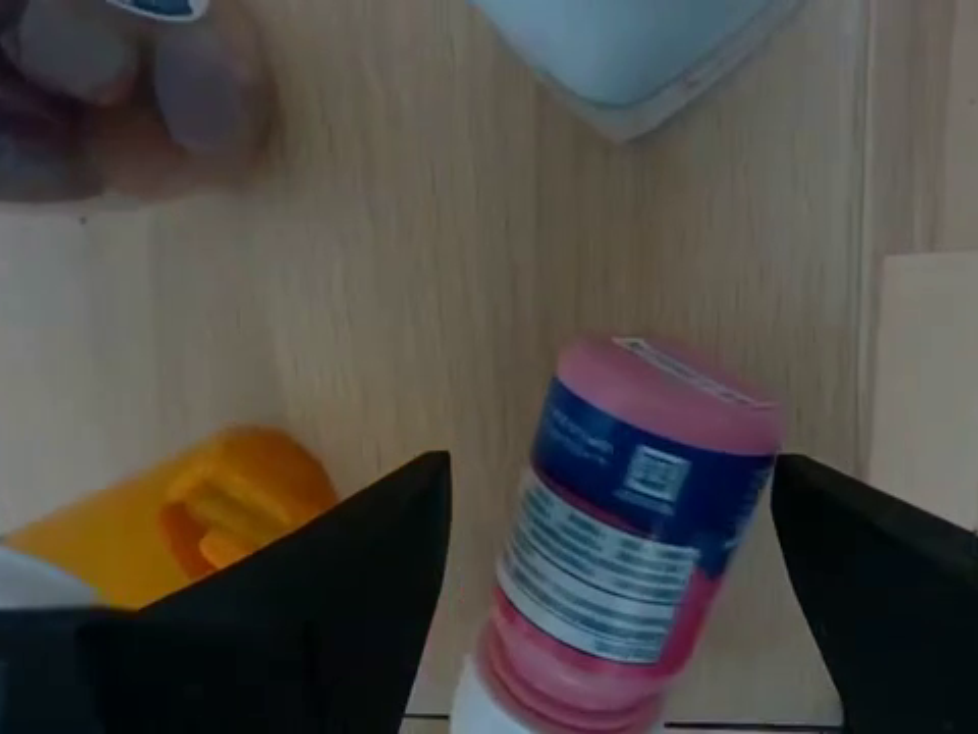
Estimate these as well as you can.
| fingers to the orange bottle seen at (196, 508) forward along the tool axis | 0.007 m. |
| hand-cam up/down offset from the gripper axis to the orange bottle seen at (196, 508) | 0.009 m down. |
| lateral correction for the orange bottle seen at (196, 508) | 0.078 m to the left. |
